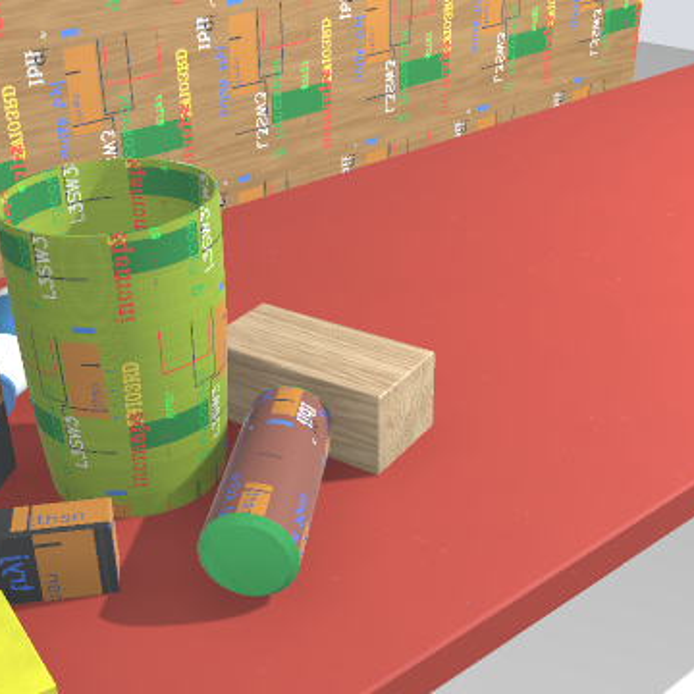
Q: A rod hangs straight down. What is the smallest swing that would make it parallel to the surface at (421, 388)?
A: 0°
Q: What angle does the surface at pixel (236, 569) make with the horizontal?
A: 90°
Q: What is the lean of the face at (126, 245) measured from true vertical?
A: 0°
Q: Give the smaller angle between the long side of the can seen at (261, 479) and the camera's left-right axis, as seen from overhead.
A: 83°
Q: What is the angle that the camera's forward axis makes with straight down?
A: 62°
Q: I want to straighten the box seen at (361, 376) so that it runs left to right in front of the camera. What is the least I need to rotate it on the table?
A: 33°
